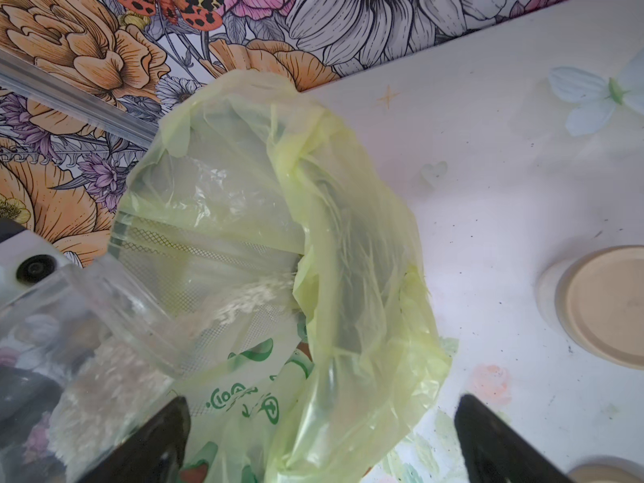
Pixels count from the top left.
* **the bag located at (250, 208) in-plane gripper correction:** 69 mm left / 10 mm up
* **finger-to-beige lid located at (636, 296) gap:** 240 mm
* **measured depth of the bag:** 249 mm
